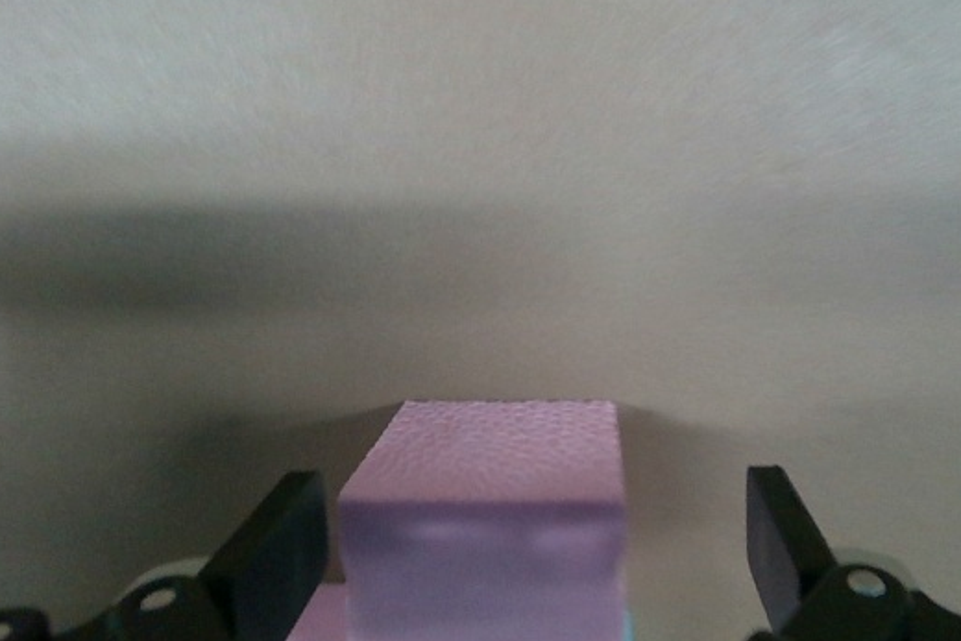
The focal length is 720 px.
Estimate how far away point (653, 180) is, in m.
0.20
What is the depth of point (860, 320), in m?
0.20
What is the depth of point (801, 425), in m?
0.21
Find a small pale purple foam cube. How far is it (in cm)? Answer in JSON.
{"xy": [481, 514], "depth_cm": 14.2}
